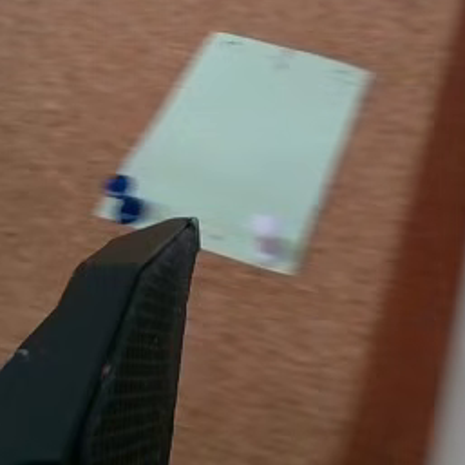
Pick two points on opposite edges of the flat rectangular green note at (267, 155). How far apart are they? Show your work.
Real size ≈ 5.1 cm
Edges: (158, 116), (330, 178)
Apparent size = sqrt((330 - 158)^2 + (178 - 116)^2) = 183 px
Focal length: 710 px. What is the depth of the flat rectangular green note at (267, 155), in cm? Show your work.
Depth = focal length * real size / apparent size = 710 * 5.1 / 183 = 19.8 cm
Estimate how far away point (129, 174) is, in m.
0.182
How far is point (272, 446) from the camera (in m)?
0.141
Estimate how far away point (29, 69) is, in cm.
20.4
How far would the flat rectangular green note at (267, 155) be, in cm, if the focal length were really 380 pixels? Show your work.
Depth = focal length * real size / apparent size = 380 * 5.1 / 183 = 10.6 cm
